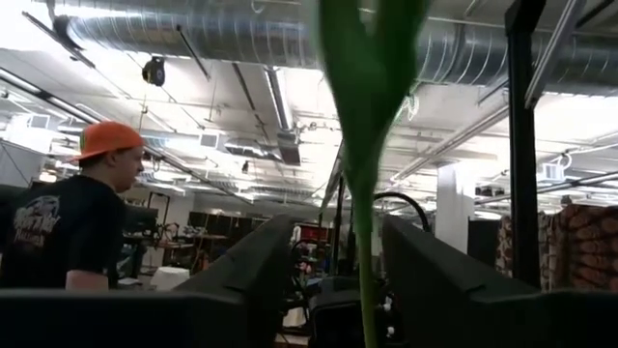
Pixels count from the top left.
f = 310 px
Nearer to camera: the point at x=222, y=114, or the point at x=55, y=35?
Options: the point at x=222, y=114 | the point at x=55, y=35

the point at x=55, y=35

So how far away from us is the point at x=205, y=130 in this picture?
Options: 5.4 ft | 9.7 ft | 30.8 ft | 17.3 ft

17.3 ft

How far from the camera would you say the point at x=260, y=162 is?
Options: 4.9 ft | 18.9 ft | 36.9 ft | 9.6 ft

18.9 ft

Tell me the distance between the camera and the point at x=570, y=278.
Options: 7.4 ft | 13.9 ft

7.4 ft

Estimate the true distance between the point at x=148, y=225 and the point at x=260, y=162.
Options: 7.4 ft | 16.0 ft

7.4 ft

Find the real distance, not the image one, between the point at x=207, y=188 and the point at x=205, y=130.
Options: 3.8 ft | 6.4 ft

3.8 ft

